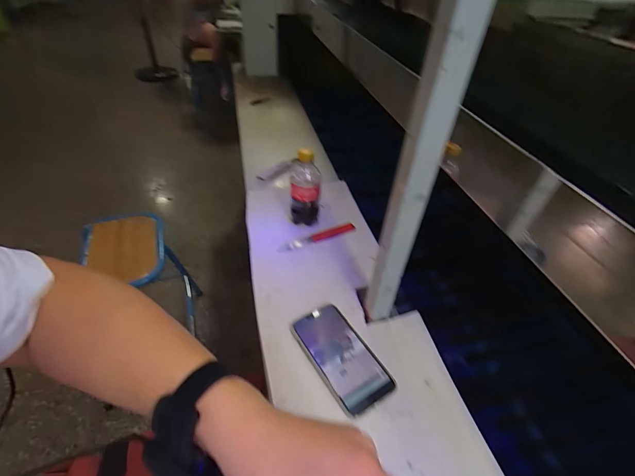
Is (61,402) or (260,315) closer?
(260,315)

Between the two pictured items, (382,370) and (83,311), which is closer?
(83,311)

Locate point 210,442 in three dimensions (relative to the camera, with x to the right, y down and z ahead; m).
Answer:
(-0.072, 0.136, 0.222)

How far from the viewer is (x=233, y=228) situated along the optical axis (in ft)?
5.345

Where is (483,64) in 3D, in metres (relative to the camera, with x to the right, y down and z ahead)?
(0.154, -0.161, 0.310)

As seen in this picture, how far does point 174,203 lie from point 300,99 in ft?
3.554

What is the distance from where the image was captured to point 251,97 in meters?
1.239

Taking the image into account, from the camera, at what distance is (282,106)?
119.4cm

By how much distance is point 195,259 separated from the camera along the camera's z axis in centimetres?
155.5

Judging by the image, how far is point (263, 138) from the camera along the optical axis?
1245 millimetres

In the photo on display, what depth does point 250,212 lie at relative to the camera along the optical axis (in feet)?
2.412

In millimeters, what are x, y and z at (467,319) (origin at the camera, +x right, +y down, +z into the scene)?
(282, 154, 628)

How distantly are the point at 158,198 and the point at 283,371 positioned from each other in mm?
1875

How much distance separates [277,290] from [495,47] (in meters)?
0.437

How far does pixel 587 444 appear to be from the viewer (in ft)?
1.578

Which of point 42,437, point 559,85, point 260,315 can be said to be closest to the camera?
point 559,85

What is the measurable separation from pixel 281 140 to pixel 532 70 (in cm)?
99.1

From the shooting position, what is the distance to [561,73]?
1.083ft

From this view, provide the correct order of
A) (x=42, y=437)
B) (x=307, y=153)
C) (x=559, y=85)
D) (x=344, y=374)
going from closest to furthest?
(x=559, y=85) < (x=344, y=374) < (x=307, y=153) < (x=42, y=437)

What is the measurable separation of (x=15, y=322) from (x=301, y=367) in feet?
1.036

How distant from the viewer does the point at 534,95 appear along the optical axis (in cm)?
35.1

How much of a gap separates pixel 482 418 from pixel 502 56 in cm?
48.4
